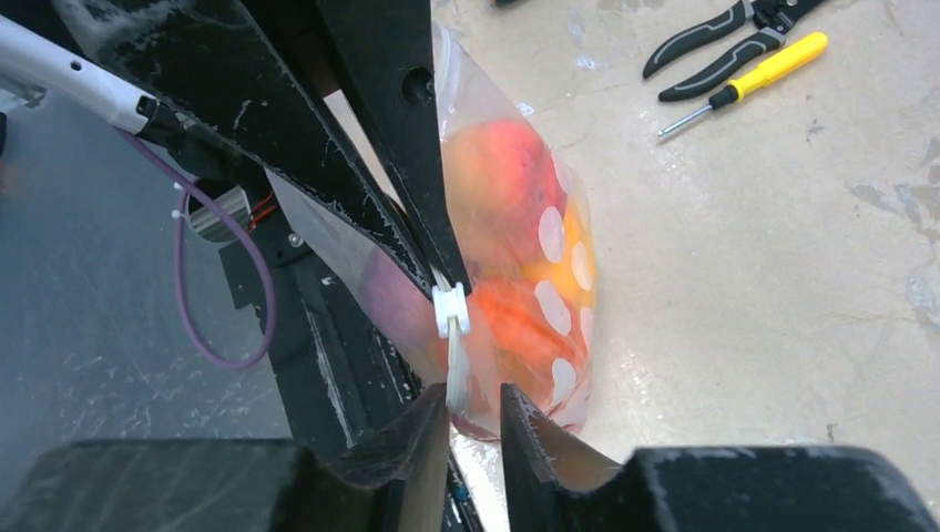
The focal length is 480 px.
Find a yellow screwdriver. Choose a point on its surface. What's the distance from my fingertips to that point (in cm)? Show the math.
Where the fingertips would meet: pixel (470, 390), depth ≈ 14.6 cm
Yellow screwdriver: pixel (797, 54), depth ≈ 37.3 cm
Forward = object depth - fingertip depth = 37.3 - 14.6 = 22.7 cm
Right of the fingertips ≈ 25.3 cm
Down from the fingertips ≈ -20.6 cm
Straight-line distance = √(forward² + right² + down²) = √(22.7² + 25.3² + (-20.6)²) = 39.7 cm
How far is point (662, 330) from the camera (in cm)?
36.8
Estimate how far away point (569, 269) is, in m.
0.24
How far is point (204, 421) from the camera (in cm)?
43.0
